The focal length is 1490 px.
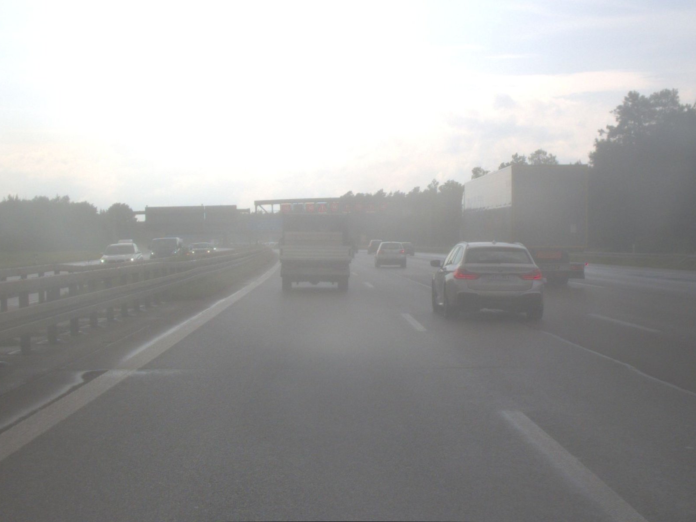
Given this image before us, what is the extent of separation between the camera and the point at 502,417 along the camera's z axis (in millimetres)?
12668

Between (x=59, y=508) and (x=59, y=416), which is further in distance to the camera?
(x=59, y=416)

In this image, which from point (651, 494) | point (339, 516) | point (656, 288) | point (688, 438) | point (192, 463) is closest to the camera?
point (339, 516)

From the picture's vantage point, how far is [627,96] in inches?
1895

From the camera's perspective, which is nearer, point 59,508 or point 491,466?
point 59,508

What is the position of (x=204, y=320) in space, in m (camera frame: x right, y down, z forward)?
(-2.61, 1.08, 27.06)

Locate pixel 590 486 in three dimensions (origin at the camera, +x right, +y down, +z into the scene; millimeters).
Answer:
(1536, 1420, 9455)

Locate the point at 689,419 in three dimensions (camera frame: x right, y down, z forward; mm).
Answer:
(2947, 1356, 12887)

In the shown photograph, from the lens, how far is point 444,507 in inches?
336

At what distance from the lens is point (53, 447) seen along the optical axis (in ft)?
35.7

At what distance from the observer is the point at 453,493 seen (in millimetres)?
8961

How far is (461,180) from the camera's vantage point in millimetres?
48406

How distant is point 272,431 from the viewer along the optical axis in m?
11.9

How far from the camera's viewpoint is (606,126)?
4797 centimetres

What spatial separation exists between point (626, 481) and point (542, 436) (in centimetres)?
203

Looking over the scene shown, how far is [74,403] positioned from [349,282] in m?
28.2

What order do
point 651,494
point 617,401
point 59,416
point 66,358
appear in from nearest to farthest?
point 651,494 < point 59,416 < point 617,401 < point 66,358

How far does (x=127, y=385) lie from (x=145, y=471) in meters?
5.90

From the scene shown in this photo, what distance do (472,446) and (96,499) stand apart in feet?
11.1

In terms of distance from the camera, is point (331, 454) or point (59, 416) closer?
point (331, 454)

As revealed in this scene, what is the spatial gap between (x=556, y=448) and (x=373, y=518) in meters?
2.96

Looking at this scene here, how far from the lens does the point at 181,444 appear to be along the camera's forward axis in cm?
1098

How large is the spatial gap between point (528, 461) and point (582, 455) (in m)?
0.59
